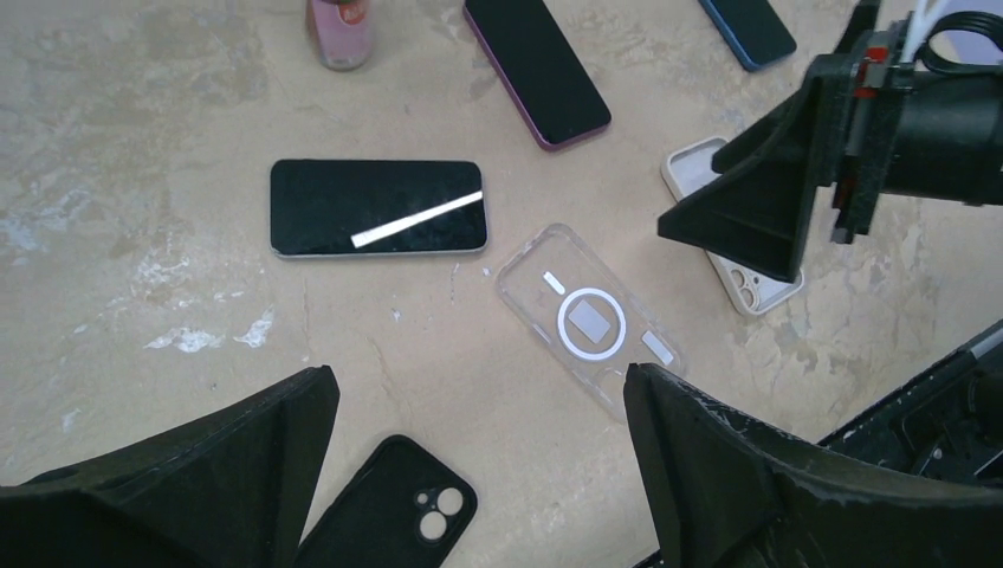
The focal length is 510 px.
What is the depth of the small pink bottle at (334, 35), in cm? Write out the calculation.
Real size ≈ 4.0 cm
Opposite edges: (311, 35), (371, 35)
Apparent size = 371 - 311 = 60 px
Distance from the camera = focal length × real size / apparent size = 510 × 4.0 / 60 = 34.0 cm
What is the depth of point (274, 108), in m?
0.35
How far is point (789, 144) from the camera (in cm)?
21.3
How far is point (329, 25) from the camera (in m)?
0.33
